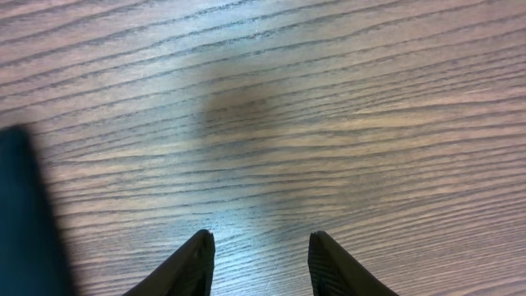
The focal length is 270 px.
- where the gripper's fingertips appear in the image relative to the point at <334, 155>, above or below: below
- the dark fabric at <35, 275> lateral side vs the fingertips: left
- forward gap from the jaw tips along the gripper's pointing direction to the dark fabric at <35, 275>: 5.4 cm
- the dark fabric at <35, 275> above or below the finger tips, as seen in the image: below
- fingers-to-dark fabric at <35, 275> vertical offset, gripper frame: down by 8.4 cm
